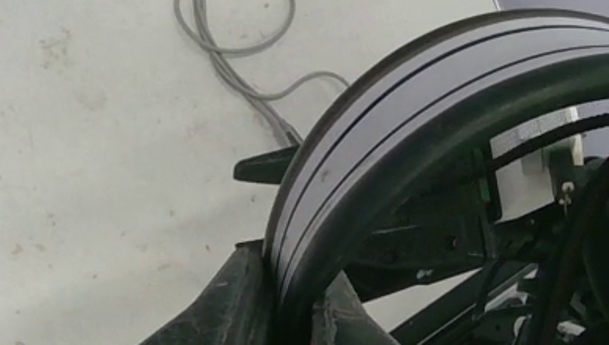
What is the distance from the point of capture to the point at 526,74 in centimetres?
10.5

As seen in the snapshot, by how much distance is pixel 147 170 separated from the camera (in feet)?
1.85

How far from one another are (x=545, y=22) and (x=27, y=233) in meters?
0.47

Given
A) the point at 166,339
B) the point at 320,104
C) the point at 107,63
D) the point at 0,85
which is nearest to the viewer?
the point at 166,339

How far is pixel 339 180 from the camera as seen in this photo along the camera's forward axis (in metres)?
0.11

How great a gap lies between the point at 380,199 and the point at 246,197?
507mm

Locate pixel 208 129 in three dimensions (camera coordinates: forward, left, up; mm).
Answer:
(599, 84, 37)

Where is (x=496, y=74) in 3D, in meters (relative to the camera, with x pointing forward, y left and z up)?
(0.107, -0.030, 0.015)

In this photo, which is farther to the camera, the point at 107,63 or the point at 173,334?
the point at 107,63

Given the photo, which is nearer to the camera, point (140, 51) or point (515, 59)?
point (515, 59)

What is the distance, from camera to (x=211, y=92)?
0.61 metres

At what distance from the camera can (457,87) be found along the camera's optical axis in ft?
0.35

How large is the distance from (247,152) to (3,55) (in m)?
0.21

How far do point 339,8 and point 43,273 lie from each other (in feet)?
1.25

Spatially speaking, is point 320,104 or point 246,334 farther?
point 320,104

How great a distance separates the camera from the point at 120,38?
1.870 ft

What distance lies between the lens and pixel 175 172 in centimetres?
57.8

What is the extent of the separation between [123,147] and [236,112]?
0.361ft

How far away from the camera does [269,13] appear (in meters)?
0.65

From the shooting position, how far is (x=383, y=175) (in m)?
0.11

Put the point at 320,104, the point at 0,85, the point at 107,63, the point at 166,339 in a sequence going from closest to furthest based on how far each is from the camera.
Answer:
1. the point at 166,339
2. the point at 0,85
3. the point at 107,63
4. the point at 320,104

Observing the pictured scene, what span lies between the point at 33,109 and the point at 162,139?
0.341 ft

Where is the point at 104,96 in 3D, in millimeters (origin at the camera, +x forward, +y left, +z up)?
(555, 162, 61)
